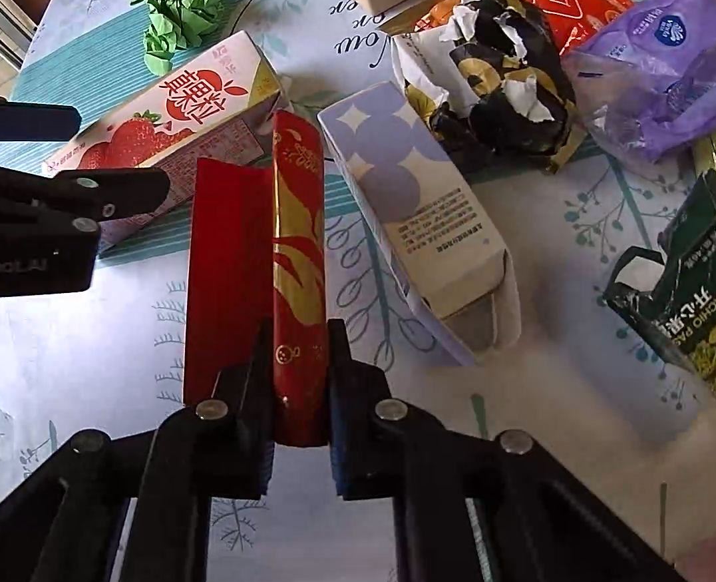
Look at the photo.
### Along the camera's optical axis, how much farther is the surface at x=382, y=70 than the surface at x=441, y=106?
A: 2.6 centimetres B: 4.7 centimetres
B

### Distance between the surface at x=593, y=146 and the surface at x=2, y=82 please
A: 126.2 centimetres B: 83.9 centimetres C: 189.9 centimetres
B

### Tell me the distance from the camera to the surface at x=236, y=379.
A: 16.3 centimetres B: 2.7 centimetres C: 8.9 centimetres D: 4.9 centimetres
C

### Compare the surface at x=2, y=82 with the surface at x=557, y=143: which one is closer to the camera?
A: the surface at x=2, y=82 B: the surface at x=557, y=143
B

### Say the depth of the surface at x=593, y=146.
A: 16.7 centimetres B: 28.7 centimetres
A

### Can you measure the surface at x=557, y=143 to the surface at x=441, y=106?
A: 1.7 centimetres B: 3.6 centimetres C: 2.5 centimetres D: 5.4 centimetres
D

